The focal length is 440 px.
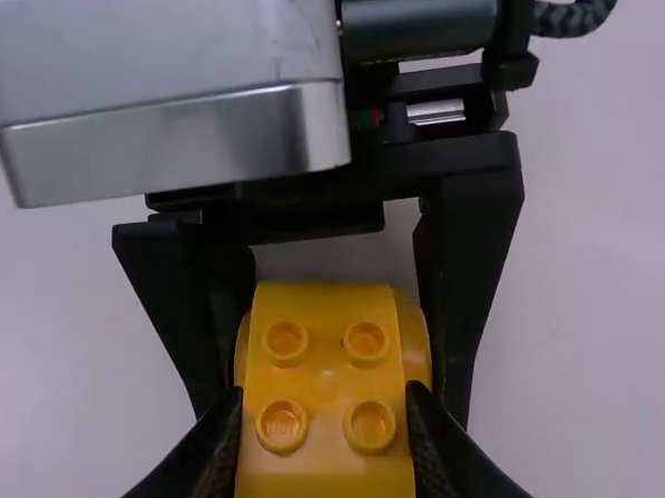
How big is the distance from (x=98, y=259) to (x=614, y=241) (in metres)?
0.212

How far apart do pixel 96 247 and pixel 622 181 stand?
23.1 cm

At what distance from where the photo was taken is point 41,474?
0.451 ft

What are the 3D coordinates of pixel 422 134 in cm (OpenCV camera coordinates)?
(2.2, -2.8, 10.7)

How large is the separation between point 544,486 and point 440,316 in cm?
7.2

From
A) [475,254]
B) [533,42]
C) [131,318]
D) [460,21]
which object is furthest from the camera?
[533,42]

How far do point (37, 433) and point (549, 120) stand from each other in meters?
0.252

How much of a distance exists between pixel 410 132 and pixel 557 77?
0.595 feet

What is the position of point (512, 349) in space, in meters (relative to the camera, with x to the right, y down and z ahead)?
(0.063, 0.035, 0.156)

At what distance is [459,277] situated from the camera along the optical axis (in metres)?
0.103

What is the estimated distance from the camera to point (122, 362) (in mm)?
157

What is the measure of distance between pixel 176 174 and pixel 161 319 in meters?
0.063

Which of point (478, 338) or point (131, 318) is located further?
point (131, 318)

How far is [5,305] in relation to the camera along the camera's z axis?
171 mm

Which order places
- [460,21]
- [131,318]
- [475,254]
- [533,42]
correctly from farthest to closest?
[533,42] > [131,318] > [475,254] > [460,21]

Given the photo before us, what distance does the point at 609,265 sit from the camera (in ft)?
0.568

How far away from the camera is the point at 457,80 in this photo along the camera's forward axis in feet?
0.348

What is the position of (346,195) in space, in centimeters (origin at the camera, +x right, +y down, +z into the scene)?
(0.3, -1.2, 10.3)

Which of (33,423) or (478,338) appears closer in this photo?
(478,338)

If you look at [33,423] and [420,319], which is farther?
[33,423]

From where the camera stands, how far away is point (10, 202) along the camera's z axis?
20.0 centimetres

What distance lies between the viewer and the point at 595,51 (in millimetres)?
248

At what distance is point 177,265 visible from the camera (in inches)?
4.06
